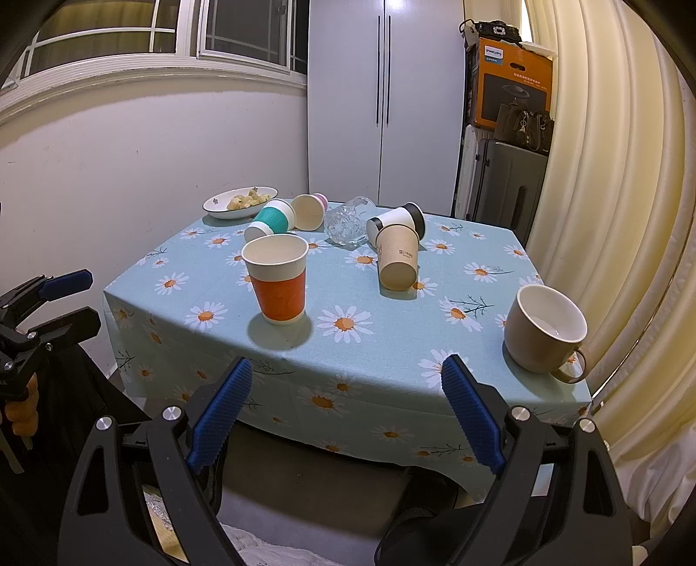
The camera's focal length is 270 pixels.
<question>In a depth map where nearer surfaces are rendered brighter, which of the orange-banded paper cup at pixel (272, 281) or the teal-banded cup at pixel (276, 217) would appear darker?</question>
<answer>the teal-banded cup</answer>
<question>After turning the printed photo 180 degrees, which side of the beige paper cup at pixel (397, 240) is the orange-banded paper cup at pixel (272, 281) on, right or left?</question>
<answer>right</answer>
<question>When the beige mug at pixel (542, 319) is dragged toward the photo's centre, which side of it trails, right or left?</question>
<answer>right</answer>
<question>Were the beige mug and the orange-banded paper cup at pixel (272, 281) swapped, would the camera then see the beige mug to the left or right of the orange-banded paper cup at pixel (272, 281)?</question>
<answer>left</answer>
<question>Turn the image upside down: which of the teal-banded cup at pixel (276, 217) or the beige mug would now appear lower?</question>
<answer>the teal-banded cup</answer>
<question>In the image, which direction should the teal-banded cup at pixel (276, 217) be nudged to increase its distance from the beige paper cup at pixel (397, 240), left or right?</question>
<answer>left</answer>
